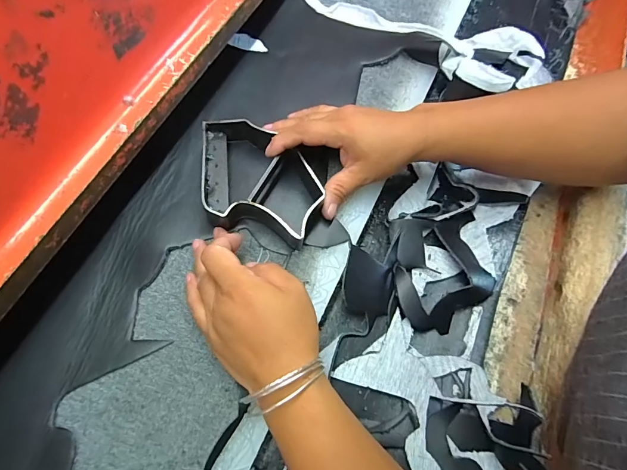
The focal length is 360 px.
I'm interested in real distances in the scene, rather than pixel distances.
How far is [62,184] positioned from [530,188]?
1.452 ft

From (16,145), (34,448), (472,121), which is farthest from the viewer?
(472,121)

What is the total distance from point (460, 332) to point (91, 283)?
0.340 metres

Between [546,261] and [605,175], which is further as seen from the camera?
[546,261]

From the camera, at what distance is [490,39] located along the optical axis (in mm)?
520

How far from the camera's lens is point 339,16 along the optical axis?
1.557 feet

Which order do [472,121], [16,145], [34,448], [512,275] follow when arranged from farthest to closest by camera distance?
1. [512,275]
2. [472,121]
3. [34,448]
4. [16,145]

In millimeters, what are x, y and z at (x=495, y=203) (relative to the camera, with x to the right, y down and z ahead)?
(191, -34, 401)

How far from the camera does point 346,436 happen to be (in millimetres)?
236

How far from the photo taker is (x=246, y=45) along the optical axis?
1.459ft

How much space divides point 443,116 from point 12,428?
0.446m

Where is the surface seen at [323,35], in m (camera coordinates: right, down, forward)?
(0.011, -0.256, 0.466)

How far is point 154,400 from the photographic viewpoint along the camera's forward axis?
28.1 cm

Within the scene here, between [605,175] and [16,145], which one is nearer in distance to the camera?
[16,145]

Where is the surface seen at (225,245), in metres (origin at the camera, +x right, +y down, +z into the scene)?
(-0.072, 0.008, 0.289)

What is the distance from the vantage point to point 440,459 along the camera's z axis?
0.296 metres

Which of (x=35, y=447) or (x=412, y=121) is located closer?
(x=35, y=447)

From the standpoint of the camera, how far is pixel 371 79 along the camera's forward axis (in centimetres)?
44.3

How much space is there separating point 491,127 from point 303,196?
0.586 ft

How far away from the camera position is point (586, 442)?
8.00 inches

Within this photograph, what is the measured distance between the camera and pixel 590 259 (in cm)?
35.2

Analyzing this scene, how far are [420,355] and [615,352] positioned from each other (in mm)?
157

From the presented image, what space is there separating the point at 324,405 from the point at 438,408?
125 millimetres
